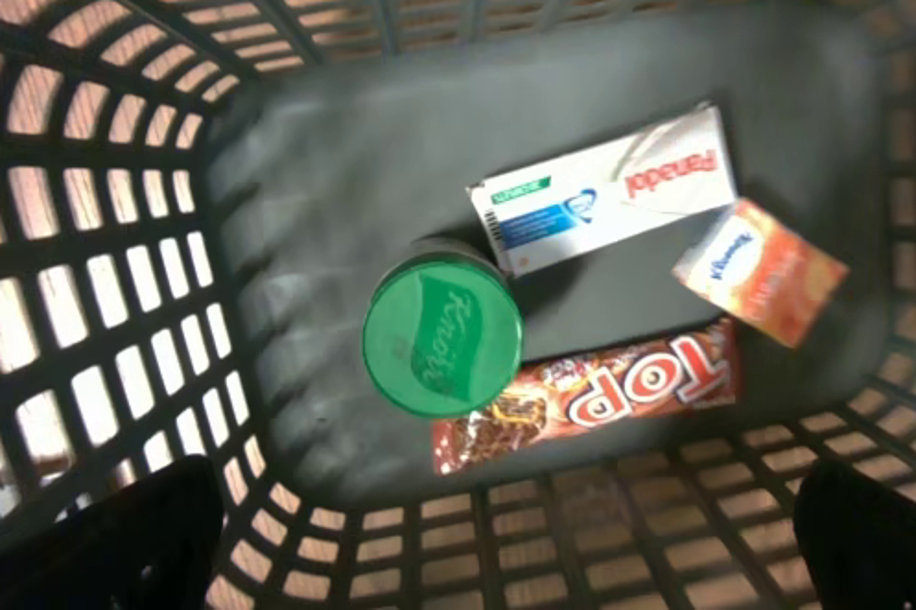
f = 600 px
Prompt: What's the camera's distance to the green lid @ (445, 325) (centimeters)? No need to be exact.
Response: Depth: 21 centimeters.

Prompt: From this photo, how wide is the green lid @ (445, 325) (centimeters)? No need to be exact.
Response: Something like 5 centimeters.

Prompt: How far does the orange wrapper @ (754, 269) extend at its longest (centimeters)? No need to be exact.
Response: It measures roughly 7 centimeters.

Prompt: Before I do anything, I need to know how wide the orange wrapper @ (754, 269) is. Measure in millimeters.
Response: Maybe 52 millimeters.

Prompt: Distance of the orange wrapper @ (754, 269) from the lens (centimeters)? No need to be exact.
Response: Looks like 31 centimeters.

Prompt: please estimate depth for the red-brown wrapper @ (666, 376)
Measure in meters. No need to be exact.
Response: About 0.32 meters.

